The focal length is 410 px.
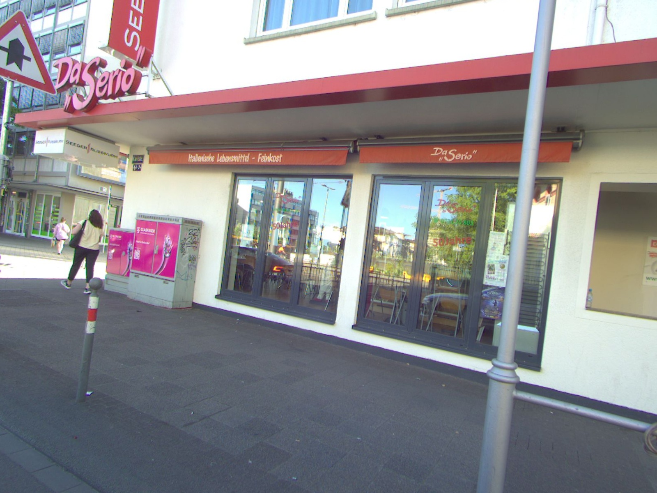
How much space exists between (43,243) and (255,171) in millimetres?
22316

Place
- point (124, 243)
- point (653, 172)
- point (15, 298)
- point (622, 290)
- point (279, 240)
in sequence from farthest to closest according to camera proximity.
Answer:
1. point (279, 240)
2. point (124, 243)
3. point (15, 298)
4. point (622, 290)
5. point (653, 172)

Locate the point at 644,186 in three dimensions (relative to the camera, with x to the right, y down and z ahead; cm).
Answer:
(377, -69, 481)

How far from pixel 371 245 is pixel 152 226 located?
4.64 meters

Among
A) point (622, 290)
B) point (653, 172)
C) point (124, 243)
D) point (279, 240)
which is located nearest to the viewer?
point (653, 172)

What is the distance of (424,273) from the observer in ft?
19.6

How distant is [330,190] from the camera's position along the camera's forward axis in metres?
14.8

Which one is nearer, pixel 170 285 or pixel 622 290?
pixel 622 290

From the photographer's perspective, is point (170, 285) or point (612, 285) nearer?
point (612, 285)

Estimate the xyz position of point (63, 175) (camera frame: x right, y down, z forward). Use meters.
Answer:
(-16.16, -4.14, 25.03)

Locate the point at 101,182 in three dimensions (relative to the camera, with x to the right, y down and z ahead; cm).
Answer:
(-1460, -393, 2634)

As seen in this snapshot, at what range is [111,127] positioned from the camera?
8244mm

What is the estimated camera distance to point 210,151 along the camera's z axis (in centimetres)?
773

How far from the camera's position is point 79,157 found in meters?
8.86

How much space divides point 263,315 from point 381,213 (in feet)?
9.06

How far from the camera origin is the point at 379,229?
22.2 feet

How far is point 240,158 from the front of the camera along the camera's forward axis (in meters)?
7.35

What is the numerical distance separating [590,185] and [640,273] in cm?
235

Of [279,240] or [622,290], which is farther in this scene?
[279,240]

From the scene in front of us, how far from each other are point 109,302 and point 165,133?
334cm

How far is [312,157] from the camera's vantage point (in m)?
6.59

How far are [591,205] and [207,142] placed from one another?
21.9 ft

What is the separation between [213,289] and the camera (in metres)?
7.98
